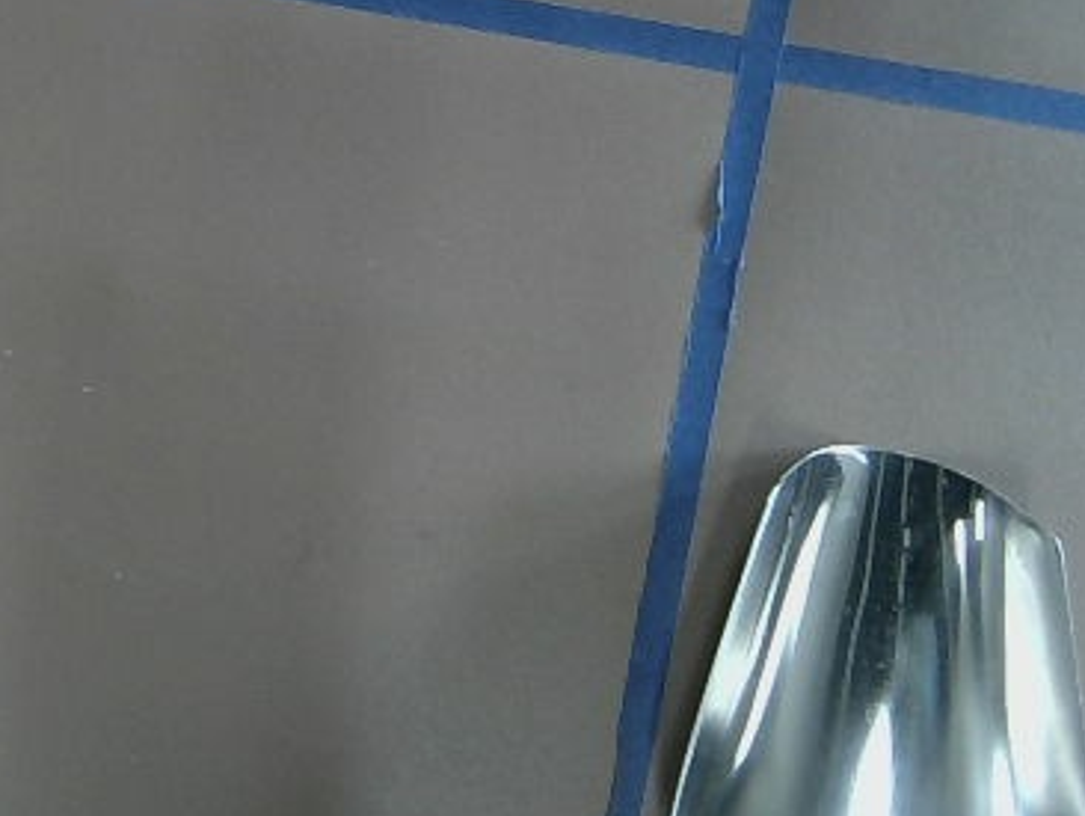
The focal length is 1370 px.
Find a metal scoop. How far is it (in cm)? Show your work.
Pixel: (881, 811)
Opposite edges: (701, 707), (1080, 707)
Apparent span = 1080 − 701 = 379 px
Actual span ≈ 9.4 cm
Distance = focal length × actual span / apparent span = 1370 × 9.4 / 379 = 34.0 cm
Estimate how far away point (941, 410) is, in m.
0.349
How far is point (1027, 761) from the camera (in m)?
0.333
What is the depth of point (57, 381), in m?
0.365
